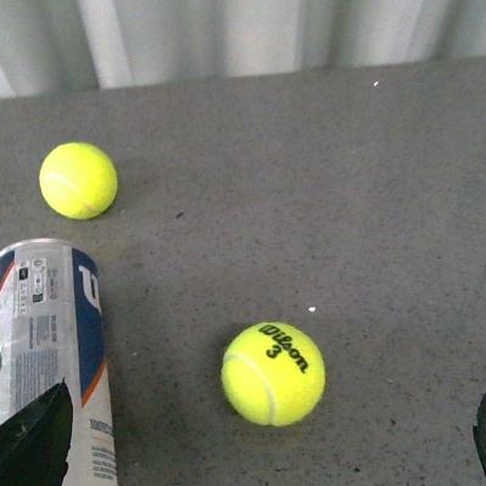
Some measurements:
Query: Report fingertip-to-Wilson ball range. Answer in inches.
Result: about 7.8 inches
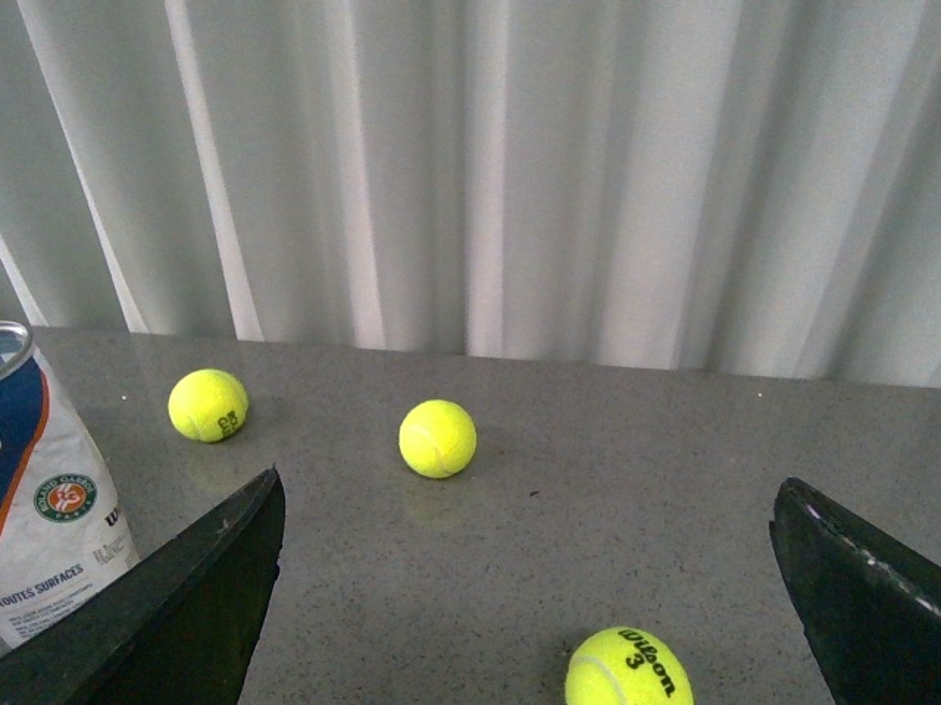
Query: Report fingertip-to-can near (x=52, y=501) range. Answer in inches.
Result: about 11.4 inches
